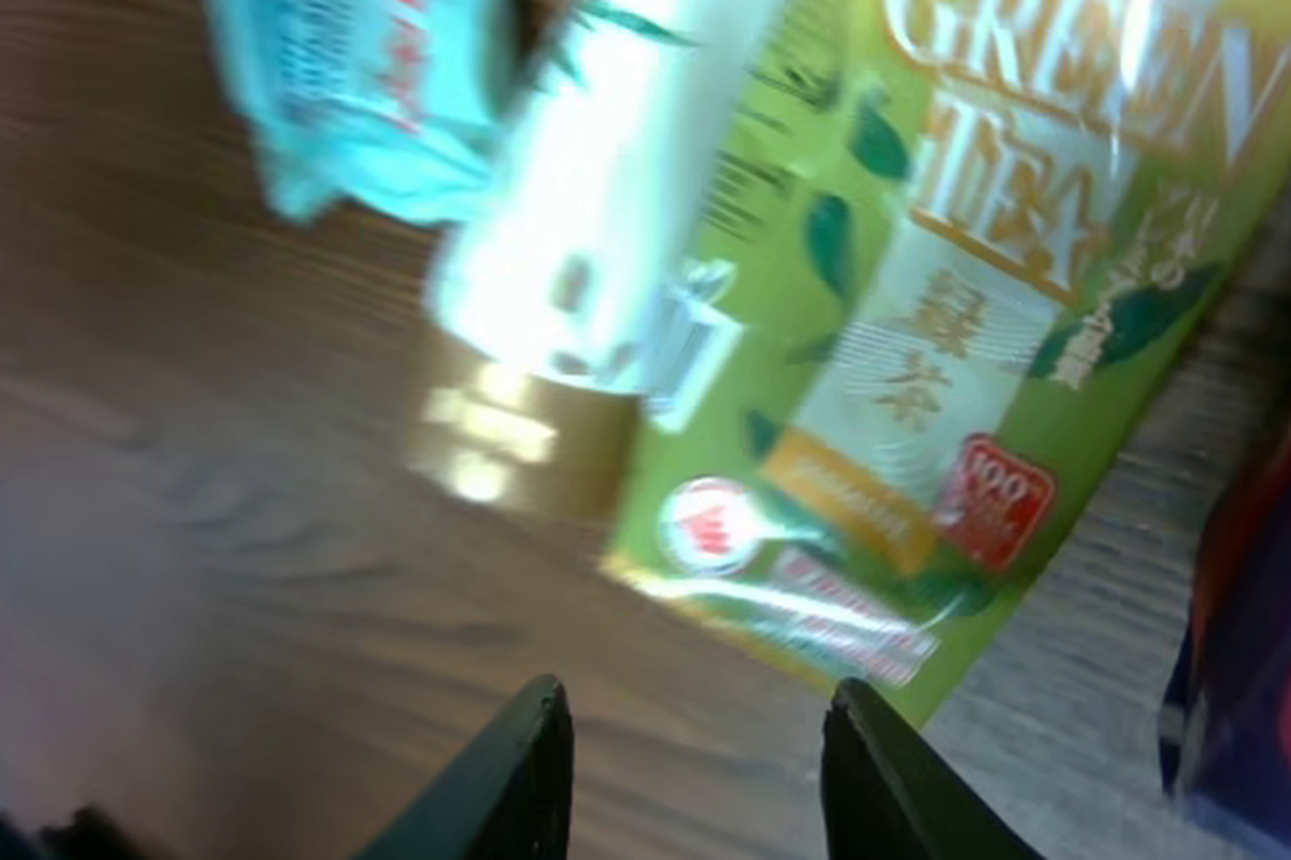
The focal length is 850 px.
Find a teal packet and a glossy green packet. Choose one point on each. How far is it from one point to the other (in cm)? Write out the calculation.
Teal packet: pixel (366, 27), depth: about 17.3 cm
Glossy green packet: pixel (1024, 116), depth: about 9.8 cm
Offset in the image plane: about 11.4 cm
Depth offset = 17.3 - 9.8 = 7.5 cm
Straight-line distance = sqrt(offset in the image plane^2 + depth offset^2) = sqrt(11.4^2 + 7.5^2) = 13.6 cm
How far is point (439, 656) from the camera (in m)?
0.242
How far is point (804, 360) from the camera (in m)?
0.118
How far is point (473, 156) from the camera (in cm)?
17.7
